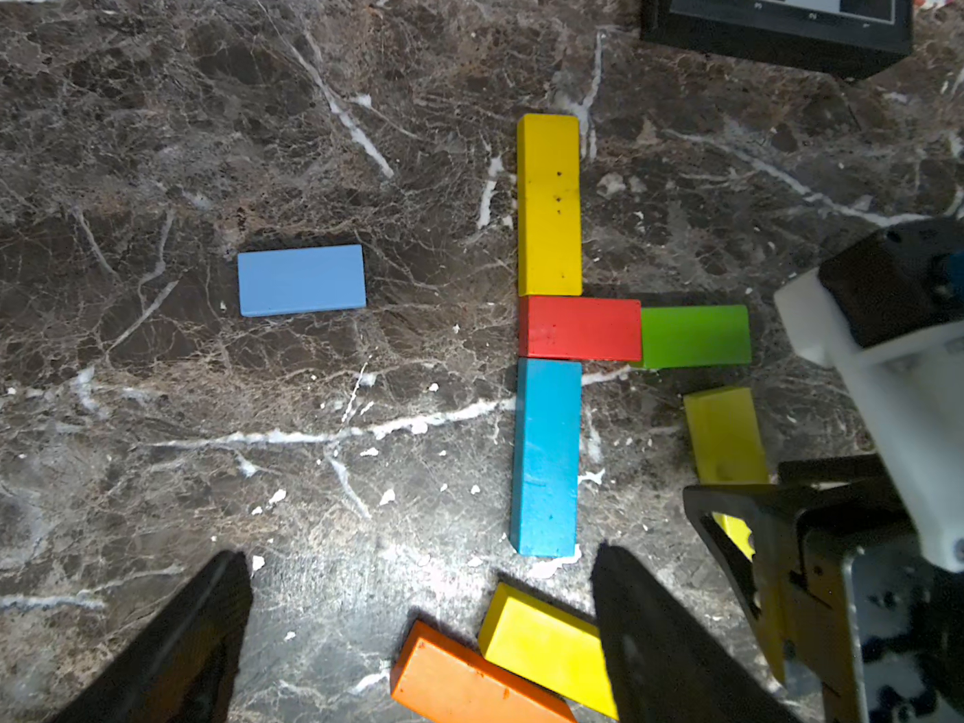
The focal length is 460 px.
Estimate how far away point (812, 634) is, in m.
0.142
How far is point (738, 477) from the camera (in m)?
0.234
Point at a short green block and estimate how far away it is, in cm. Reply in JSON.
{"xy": [688, 337], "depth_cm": 24.0}
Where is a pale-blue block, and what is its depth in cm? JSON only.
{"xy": [542, 534], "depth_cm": 22.5}
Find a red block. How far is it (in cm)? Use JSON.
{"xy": [565, 328], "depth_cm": 23.4}
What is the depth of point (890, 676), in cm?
12.9
